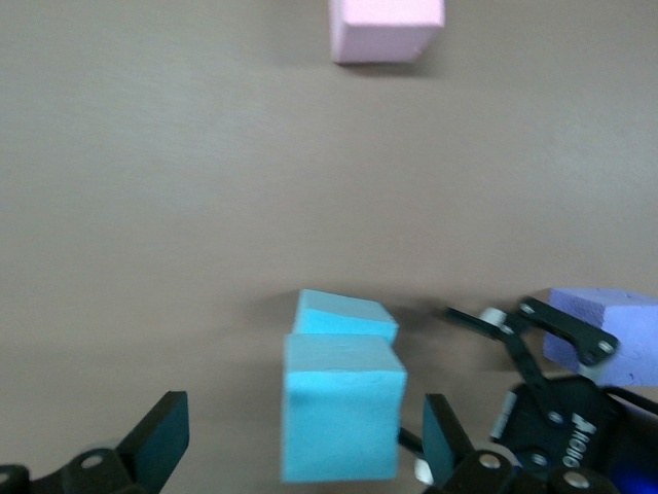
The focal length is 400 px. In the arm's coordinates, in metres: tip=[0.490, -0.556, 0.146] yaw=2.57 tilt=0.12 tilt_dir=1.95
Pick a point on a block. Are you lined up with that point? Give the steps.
Block: at (343, 381)
Going straight down, the gripper lands at: (305, 377)
Gap right in the picture: about 0.017 m
Gap up in the picture: about -0.003 m
Picture right, in the arm's axes = (cos(yaw), sin(yaw)) = (cos(2.57), sin(2.57)) = (-0.841, 0.541)
Picture up, in the arm's axes = (-sin(yaw), cos(yaw)) = (-0.541, -0.841)
Move = gap right * picture right + gap up * picture up = 0.017 * (-0.841, 0.541) + (-0.003) * (-0.541, -0.841) = (-0.013, 0.012) m
New position = tip + move = (0.490, -0.556) + (-0.013, 0.012) = (0.477, -0.544) m
Distance to move = sqrt((-0.013)^2 + 0.012^2) = 0.018 m
Lined up (within 0.02 m)? 0.018 < 0.02, so yes
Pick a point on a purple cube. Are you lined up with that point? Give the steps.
Purple cube: at (627, 314)
Going straight down, the gripper lands at: (305, 377)
Gap right in the picture: about 0.238 m
Gap up in the picture: about -0.009 m (measured in the arm's xy plane; from this camera angle, the point appears above the landing spot)
Picture right, in the arm's axes = (cos(yaw), sin(yaw)) = (cos(2.57), sin(2.57)) = (-0.841, 0.541)
Picture up, in the arm's axes = (-sin(yaw), cos(yaw)) = (-0.541, -0.841)
Move = gap right * picture right + gap up * picture up = 0.238 * (-0.841, 0.541) + (-0.009) * (-0.541, -0.841) = (-0.195, 0.136) m
New position = tip + move = (0.490, -0.556) + (-0.195, 0.136) = (0.295, -0.420) m
Distance to move = sqrt((-0.195)^2 + 0.136^2) = 0.238 m
Lined up (within 0.02 m)? 0.238 >= 0.02, so no
